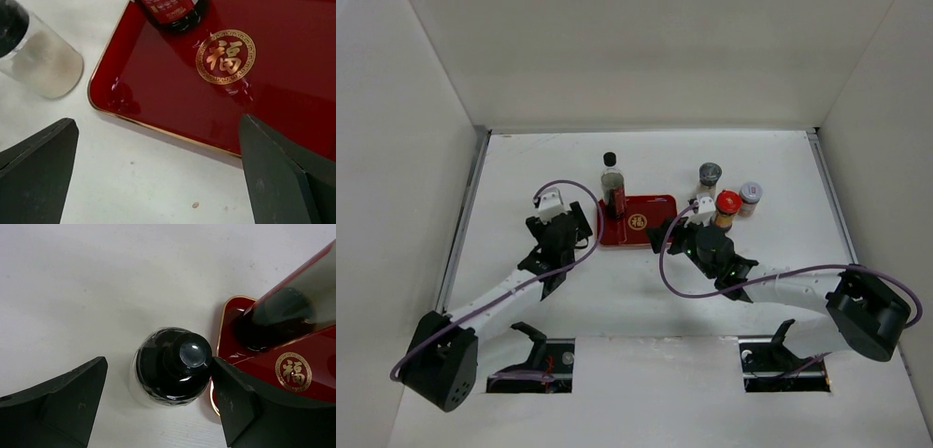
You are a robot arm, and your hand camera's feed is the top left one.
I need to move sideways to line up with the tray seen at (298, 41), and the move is 11.4 centimeters to the right.
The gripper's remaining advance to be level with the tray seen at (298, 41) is 12.6 centimeters.
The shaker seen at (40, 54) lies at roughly 33.4 centimeters from the camera.
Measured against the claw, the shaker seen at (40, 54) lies left.
